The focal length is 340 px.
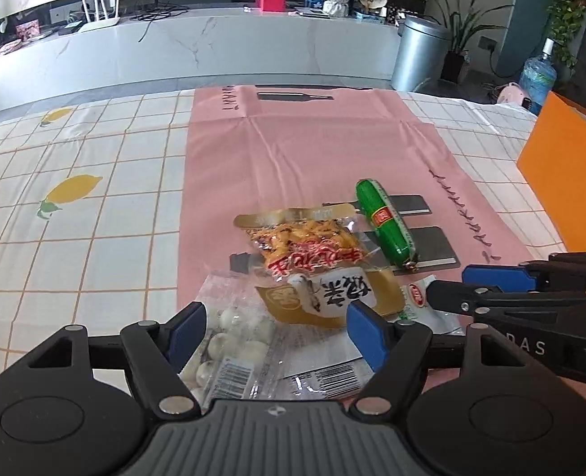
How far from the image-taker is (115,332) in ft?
0.570

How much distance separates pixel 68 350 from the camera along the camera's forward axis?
7.5cm

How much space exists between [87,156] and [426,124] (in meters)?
0.402

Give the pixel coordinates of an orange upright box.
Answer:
[575,180]

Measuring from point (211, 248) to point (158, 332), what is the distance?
0.134m

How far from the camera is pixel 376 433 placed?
0.053 meters

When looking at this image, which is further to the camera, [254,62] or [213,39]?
[254,62]

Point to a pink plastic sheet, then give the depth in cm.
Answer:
[320,152], 31.8 cm

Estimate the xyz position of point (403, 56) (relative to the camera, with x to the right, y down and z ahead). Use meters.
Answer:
(0.559, -0.889, 1.412)

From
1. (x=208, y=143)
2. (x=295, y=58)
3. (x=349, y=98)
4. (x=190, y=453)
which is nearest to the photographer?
(x=190, y=453)

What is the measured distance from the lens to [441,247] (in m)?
0.250

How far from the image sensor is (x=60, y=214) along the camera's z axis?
0.753 ft

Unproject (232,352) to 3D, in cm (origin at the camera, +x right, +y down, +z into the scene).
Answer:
(-2.9, 5.6, 15.5)

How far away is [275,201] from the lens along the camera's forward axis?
0.864ft

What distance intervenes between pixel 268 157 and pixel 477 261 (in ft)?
0.675

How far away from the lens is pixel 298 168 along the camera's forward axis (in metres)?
0.298

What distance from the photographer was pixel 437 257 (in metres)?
0.243

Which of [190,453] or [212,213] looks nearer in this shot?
[190,453]

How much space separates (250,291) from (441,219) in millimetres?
184
